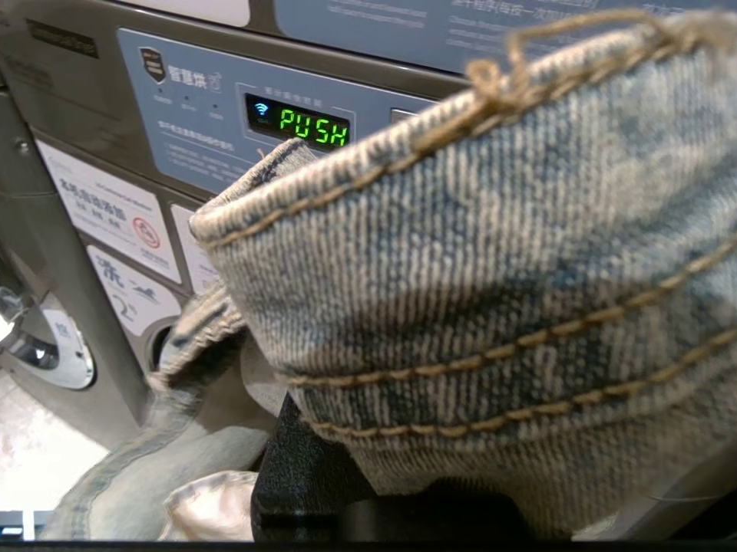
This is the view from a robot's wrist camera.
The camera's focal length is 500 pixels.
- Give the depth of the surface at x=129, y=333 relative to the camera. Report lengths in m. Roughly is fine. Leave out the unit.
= 0.65
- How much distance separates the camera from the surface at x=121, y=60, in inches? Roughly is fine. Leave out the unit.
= 12
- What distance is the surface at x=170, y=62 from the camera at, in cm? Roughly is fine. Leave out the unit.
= 29
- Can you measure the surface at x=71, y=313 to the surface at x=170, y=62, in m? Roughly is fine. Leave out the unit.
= 0.60
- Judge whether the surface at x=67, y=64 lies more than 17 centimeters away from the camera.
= yes
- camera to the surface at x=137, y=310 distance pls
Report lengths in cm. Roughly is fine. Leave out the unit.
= 58
